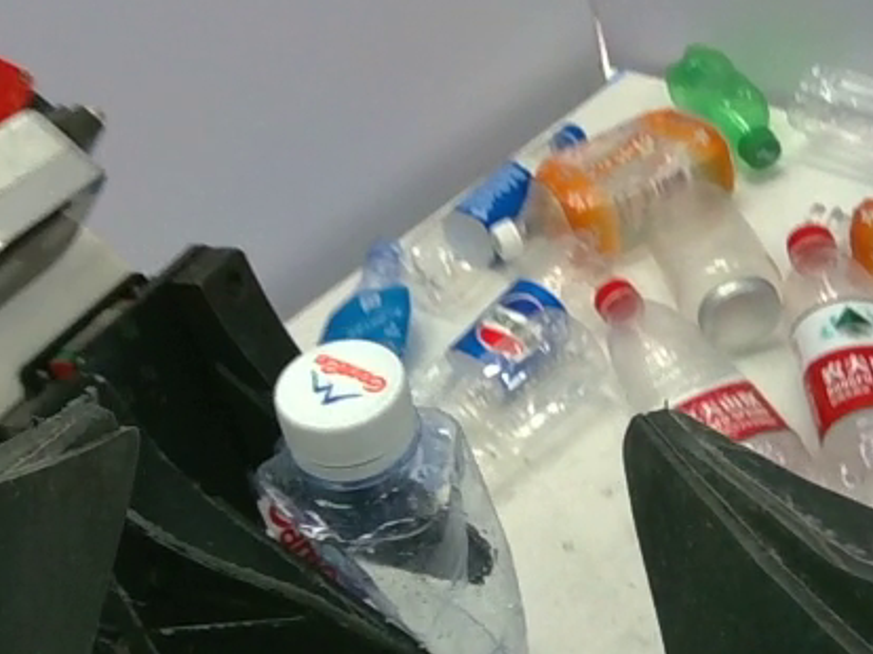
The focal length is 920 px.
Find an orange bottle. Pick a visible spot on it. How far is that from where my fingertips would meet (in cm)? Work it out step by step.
Where the fingertips would meet: at (375, 423), depth ≈ 14.9 cm
Orange bottle: at (658, 152), depth ≈ 73.0 cm
Ahead = object depth − fingertip depth = 73.0 − 14.9 = 58.1 cm
Right of the fingertips ≈ 21.4 cm
Down from the fingertips ≈ -14.4 cm
Straight-line distance = √(ahead² + right² + down²) = √(58.1² + 21.4² + (-14.4)²) = 63.6 cm
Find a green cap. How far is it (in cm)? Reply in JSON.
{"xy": [758, 148], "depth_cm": 75.3}
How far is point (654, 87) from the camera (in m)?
0.93
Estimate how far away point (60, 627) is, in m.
0.12
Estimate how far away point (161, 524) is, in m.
0.22
